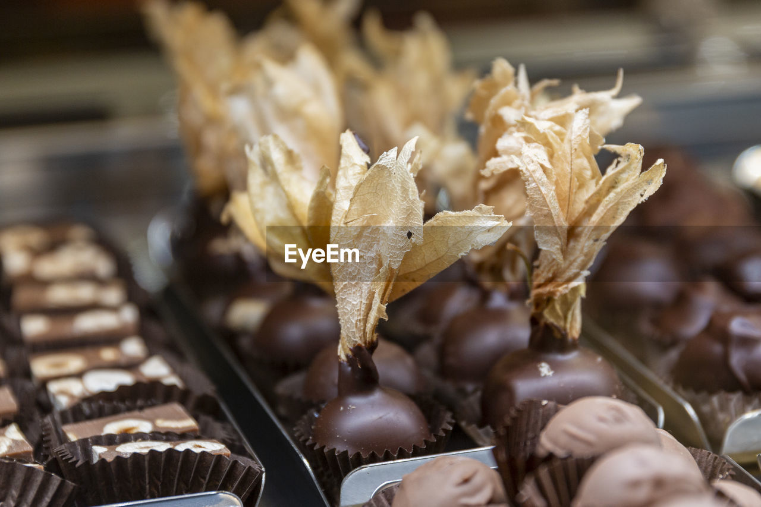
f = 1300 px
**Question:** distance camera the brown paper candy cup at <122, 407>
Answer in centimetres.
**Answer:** 27.9 centimetres

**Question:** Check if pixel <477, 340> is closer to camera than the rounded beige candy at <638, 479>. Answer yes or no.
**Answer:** no

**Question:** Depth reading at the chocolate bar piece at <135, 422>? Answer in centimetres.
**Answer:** 26.8 centimetres

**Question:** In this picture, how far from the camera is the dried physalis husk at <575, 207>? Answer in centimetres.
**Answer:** 25.1 centimetres

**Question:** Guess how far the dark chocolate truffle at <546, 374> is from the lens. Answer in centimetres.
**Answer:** 25.6 centimetres

